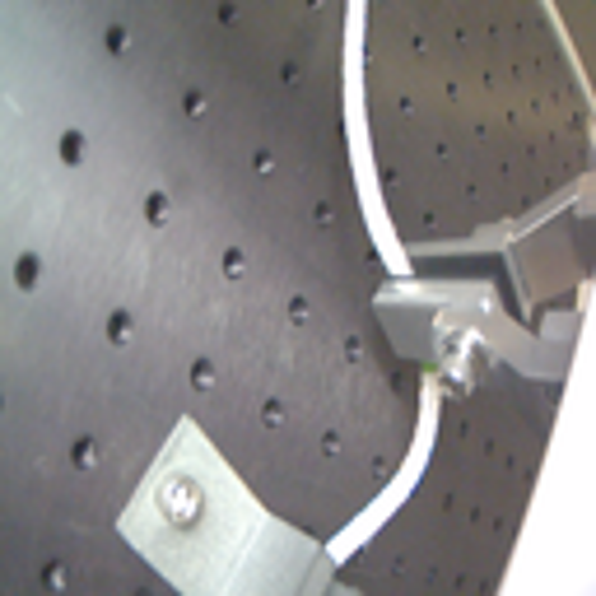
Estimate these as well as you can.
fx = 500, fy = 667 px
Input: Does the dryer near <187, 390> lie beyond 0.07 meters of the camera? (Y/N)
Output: This photo doesn't show any dryer.
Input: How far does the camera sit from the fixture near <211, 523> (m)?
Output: ~0.126 meters
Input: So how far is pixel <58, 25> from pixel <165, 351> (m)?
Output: ~0.067 meters
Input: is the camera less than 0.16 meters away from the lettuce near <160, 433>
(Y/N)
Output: I'd need a view that shows the lettuce, and this one doesn't.
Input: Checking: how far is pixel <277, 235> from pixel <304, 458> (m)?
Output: ~0.051 meters
